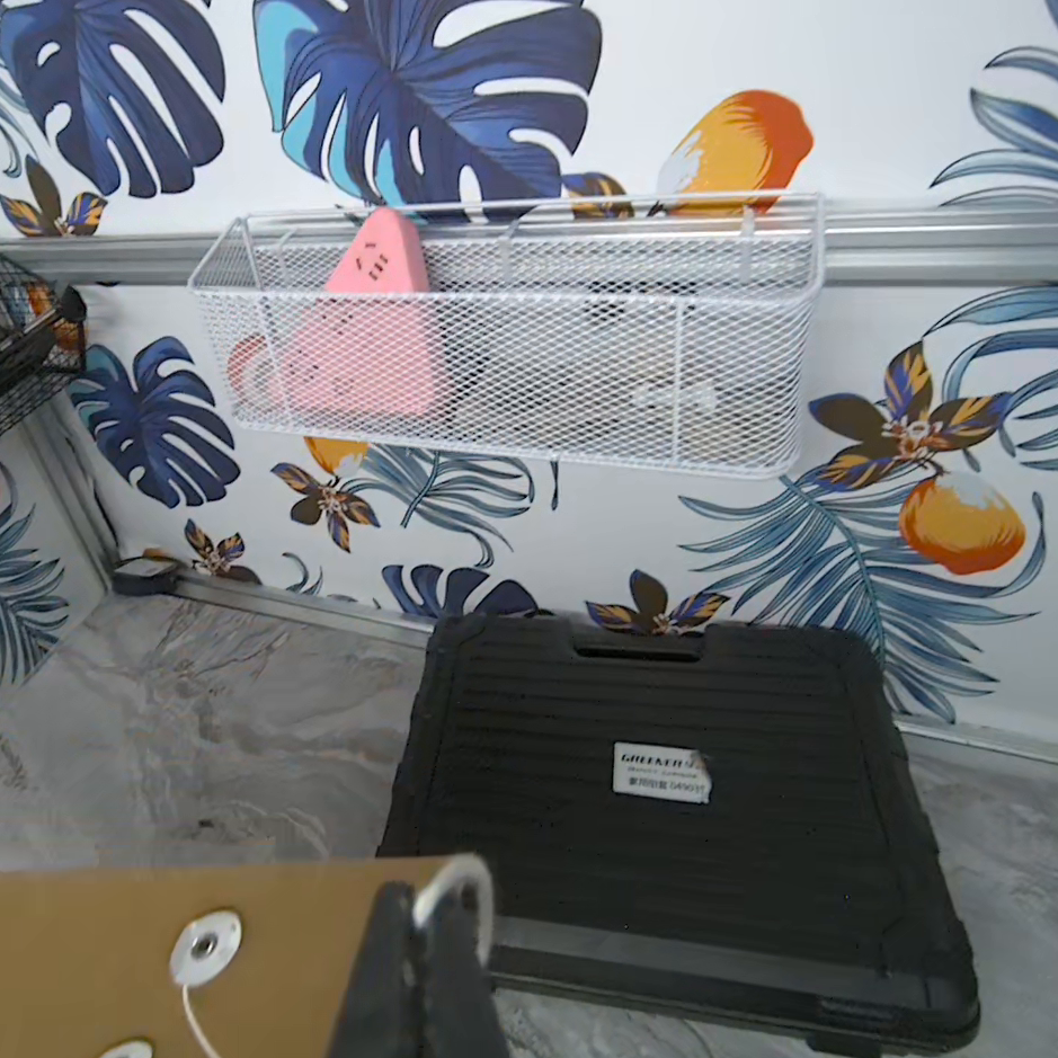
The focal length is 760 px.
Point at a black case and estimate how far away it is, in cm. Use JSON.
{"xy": [759, 908], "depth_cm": 48.0}
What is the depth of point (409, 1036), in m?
0.07
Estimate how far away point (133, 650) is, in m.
0.87
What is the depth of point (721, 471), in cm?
44.1
